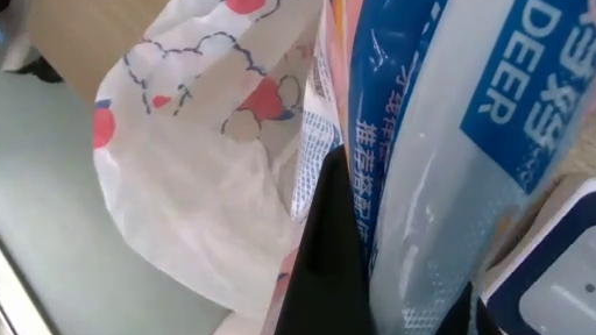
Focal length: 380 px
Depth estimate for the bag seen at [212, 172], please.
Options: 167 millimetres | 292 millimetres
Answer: 292 millimetres
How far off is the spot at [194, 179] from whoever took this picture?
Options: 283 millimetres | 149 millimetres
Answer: 283 millimetres
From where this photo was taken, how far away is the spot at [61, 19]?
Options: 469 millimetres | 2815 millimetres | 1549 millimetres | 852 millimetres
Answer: 469 millimetres
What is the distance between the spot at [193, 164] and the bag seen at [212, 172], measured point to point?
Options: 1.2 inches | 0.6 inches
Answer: 0.6 inches
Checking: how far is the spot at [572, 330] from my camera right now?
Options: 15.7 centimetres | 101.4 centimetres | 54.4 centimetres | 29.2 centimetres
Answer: 15.7 centimetres
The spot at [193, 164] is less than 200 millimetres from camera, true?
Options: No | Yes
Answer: No
